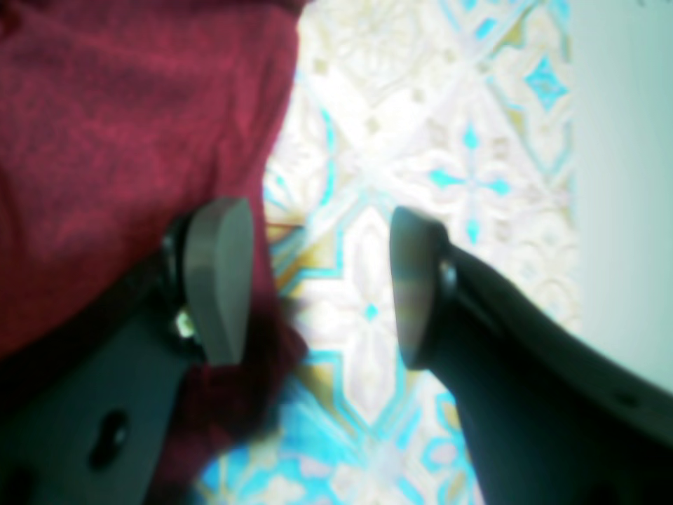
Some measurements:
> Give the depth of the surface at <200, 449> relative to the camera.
124 mm.
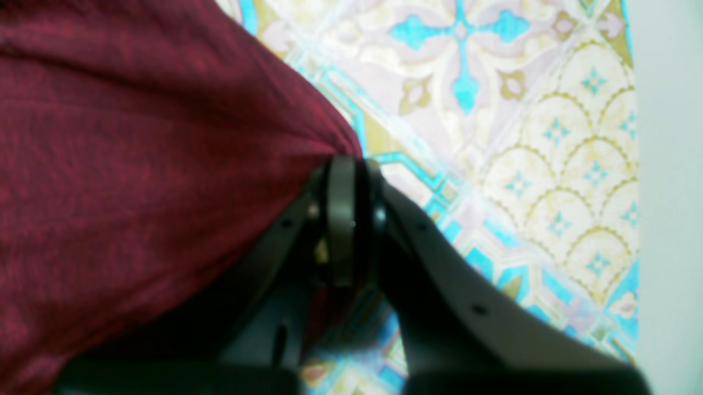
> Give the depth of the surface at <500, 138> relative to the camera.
124 mm.
